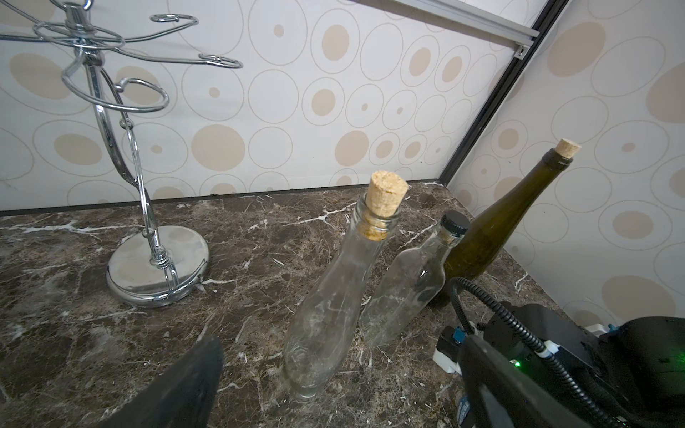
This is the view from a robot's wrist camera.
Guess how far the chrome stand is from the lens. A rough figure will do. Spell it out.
Thirty-eight centimetres.
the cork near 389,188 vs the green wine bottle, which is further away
The green wine bottle.
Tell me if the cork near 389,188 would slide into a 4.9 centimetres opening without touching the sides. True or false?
True.
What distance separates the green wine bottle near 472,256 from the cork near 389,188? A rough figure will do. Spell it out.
Thirty-four centimetres.
